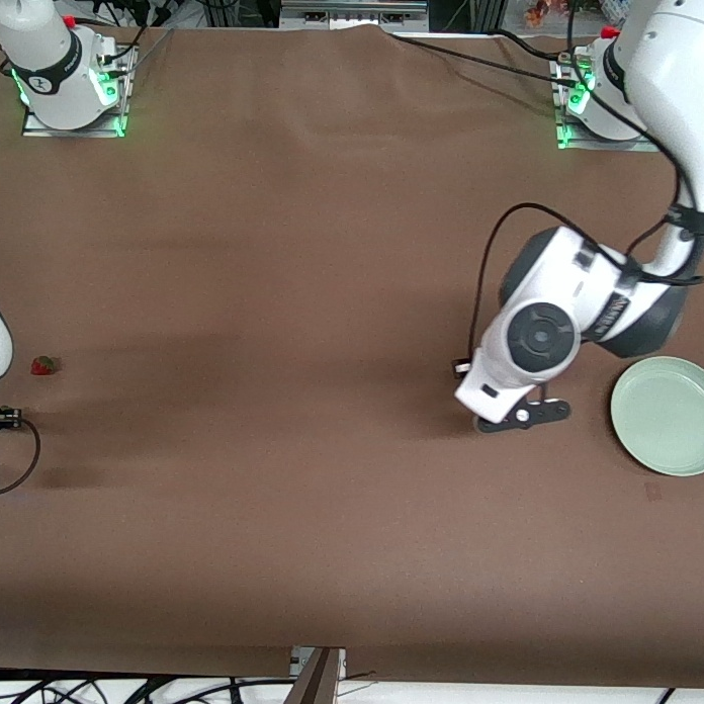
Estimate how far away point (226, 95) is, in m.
1.28
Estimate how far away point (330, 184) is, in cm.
121.3
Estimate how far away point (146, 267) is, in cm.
116.7
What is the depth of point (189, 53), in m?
1.31
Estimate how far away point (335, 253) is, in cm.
117.7
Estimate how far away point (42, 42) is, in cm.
108.9
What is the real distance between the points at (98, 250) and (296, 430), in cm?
48.9
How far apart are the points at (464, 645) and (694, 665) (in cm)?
33.5
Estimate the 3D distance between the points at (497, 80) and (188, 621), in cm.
112.3
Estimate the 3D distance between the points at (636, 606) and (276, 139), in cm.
99.8
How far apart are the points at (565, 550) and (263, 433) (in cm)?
50.5
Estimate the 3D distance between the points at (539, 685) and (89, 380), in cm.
84.4
